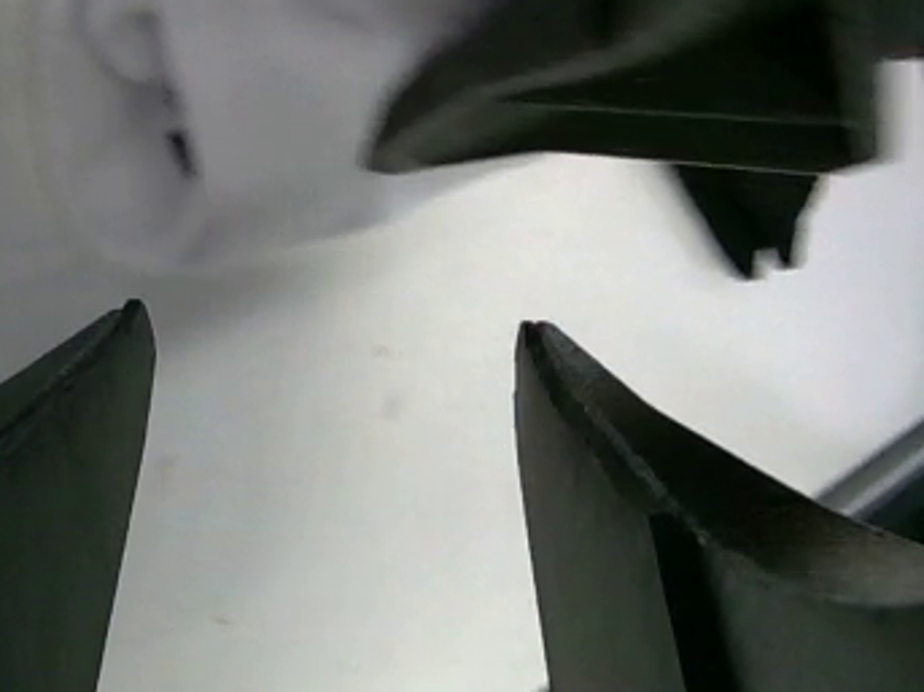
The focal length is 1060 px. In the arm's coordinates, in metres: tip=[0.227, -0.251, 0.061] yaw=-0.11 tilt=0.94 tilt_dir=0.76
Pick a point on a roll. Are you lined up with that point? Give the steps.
Roll: pixel (189, 87)
Where the gripper would land, going straight down: (140, 262)
Offset right in the image ≈ -0.010 m (as if seen from straight overhead; perspective puts the point's pixel right of the landing spot)
Offset up in the image ≈ 0.035 m
Image right, in the arm's axes = (cos(yaw), sin(yaw)) = (cos(-0.11), sin(-0.11)) = (0.994, -0.110)
Image up, in the arm's axes = (-sin(yaw), cos(yaw)) = (0.110, 0.994)
Move = offset right · image right + offset up · image up = -0.010 · (0.994, -0.110) + 0.035 · (0.110, 0.994) = (-0.006, 0.036) m
Goal = tip + move = (0.227, -0.251) + (-0.006, 0.036) = (0.221, -0.215) m
Length of the move = √((-0.006)² + 0.036²) = 0.036 m
Lined up (within 0.02 m)? 0.036 ≥ 0.02, so no
